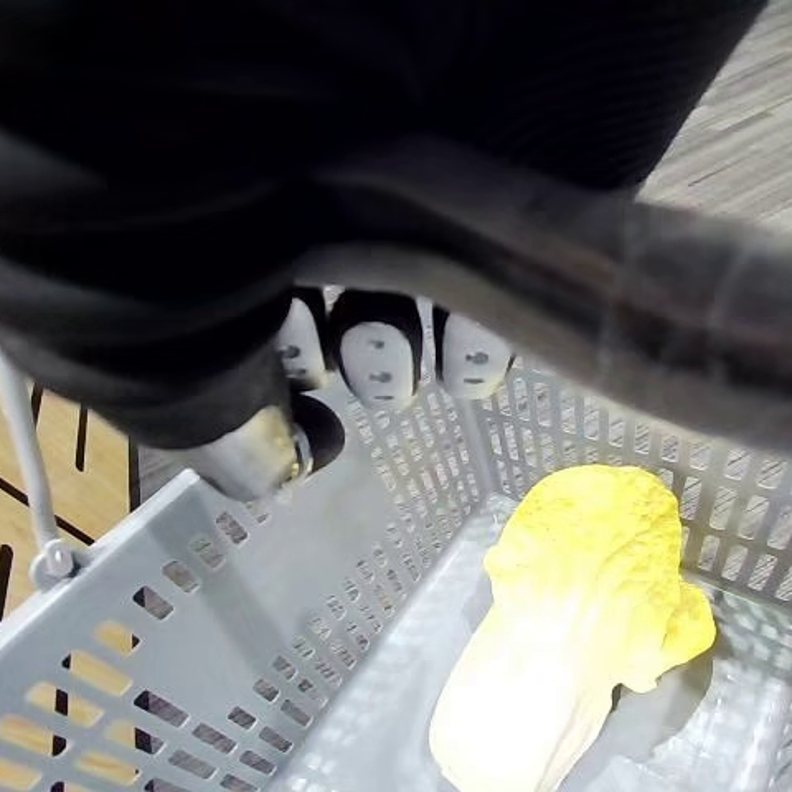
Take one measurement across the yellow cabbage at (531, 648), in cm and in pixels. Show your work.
True size ≈ 16.9 cm
Edge pixels: (430, 742), (679, 514)
Size in the image = √((679 − 430)² + (742 − 514)²) = 338 px
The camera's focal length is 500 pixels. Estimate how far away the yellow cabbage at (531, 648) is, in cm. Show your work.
Depth = focal length × true size ÷ size in the image = 500 × 16.9 ÷ 338 = 25.0 cm
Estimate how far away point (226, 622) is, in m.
0.225
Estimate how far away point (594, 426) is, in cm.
28.1
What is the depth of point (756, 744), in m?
0.251
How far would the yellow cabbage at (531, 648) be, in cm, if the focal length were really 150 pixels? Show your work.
Depth = focal length × true size ÷ size in the image = 150 × 16.9 ÷ 338 = 7.5 cm
